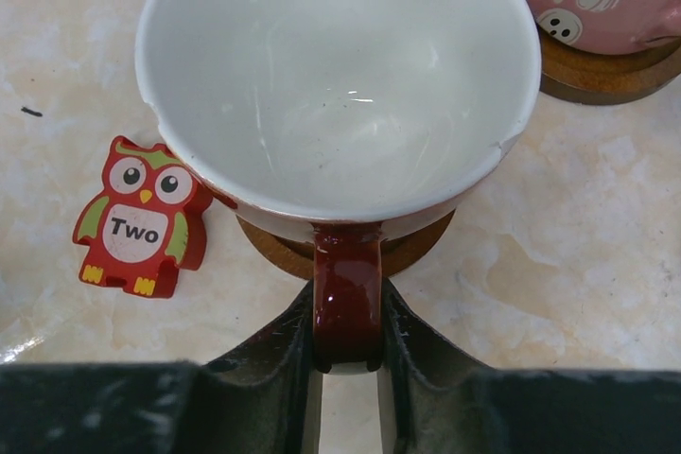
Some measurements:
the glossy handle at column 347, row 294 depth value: 108 mm
